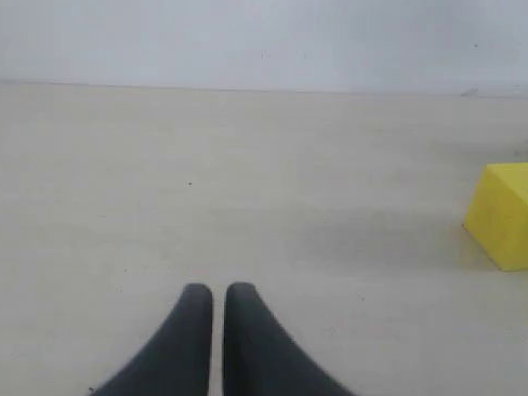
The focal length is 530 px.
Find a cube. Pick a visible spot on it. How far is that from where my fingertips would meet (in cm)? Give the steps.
Where the fingertips would meet: pixel (232, 340), depth ≈ 12.0 cm
Cube: pixel (519, 218), depth ≈ 39.7 cm
Ahead = object depth - fingertip depth = 39.7 - 12.0 = 27.7 cm
Right of the fingertips ≈ 21.6 cm
Down from the fingertips ≈ -1.8 cm
Distance = sqrt(ahead^2 + right^2 + down^2) = sqrt(27.7^2 + 21.6^2 + (-1.8)^2) = 35.2 cm
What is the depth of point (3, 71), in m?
0.694
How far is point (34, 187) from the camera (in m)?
0.498
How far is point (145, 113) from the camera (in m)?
0.644
